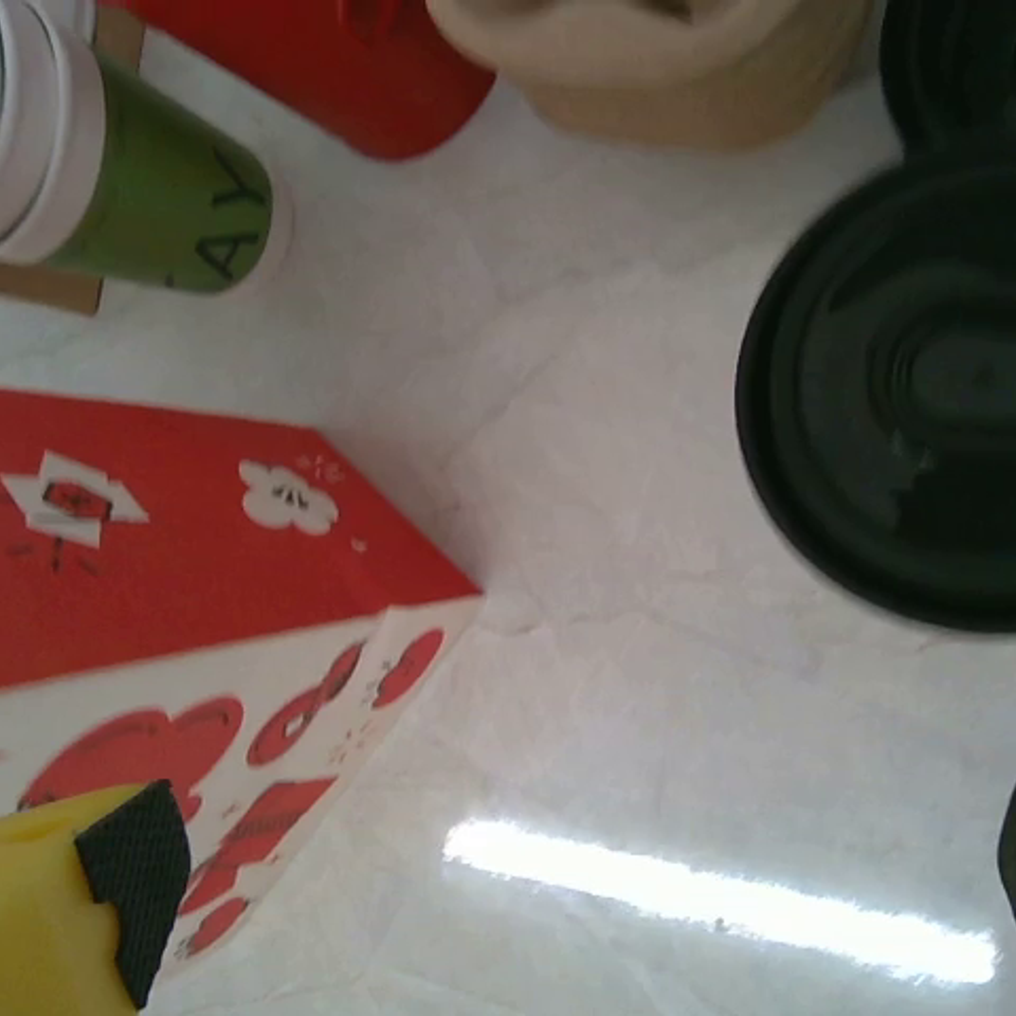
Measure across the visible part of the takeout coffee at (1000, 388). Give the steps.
True size ≈ 8.2 cm
Endpoints: (1000, 144), (1000, 631)
Size in pixels = 631 − 144 = 487 px
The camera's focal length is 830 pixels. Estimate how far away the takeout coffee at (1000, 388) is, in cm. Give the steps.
Depth = focal length × true size / size in pixels = 830 × 8.2 / 487 = 14.0 cm
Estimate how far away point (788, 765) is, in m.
0.267
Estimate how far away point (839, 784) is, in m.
0.261
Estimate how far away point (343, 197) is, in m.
0.345
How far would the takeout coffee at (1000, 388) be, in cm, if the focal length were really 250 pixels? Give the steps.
Depth = focal length × true size / size in pixels = 250 × 8.2 / 487 = 4.2 cm
